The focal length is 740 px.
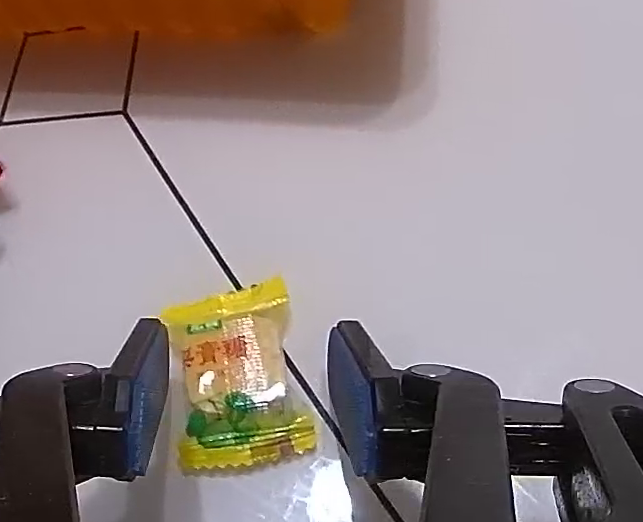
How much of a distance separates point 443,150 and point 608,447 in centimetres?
14.8

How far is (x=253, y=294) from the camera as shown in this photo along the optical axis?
182 millimetres

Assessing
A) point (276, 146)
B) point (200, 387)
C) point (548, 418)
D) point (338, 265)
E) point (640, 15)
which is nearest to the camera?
point (548, 418)

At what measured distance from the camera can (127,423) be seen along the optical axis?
0.09 metres

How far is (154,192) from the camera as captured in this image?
0.21 meters

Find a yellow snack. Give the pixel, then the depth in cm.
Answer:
[238,386], 17.0 cm

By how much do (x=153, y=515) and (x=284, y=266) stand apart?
7.4cm

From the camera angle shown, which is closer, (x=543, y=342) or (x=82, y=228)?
(x=543, y=342)

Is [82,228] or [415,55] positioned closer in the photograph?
[82,228]

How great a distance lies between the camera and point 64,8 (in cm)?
23.6

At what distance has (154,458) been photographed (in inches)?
6.88

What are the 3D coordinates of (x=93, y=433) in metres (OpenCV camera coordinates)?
(-0.028, 0.022, 0.090)

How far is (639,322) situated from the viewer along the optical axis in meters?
0.18

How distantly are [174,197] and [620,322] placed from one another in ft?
0.42

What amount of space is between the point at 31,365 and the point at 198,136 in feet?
0.28

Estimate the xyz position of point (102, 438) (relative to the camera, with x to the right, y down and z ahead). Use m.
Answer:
(-0.027, 0.023, 0.090)

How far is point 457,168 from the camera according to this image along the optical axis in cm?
21.3

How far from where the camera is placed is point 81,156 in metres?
0.22
